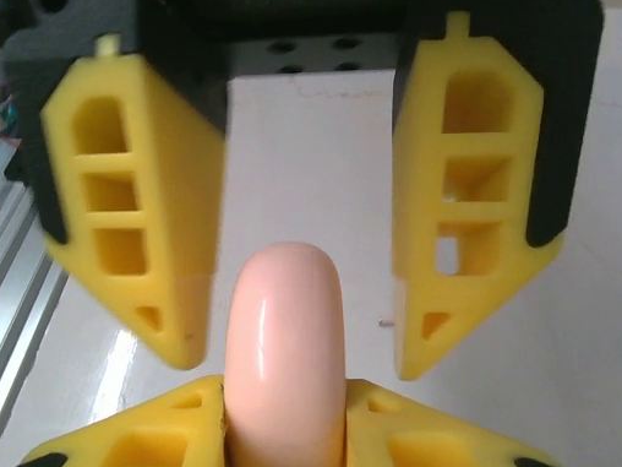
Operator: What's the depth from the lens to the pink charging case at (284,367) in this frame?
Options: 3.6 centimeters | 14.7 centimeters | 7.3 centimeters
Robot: 7.3 centimeters
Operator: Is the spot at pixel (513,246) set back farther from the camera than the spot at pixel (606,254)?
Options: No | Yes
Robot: No
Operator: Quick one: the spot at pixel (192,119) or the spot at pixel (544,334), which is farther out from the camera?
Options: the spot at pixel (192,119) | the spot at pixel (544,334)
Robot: the spot at pixel (544,334)
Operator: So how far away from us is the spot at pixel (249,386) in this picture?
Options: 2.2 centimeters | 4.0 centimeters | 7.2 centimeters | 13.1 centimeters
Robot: 7.2 centimeters
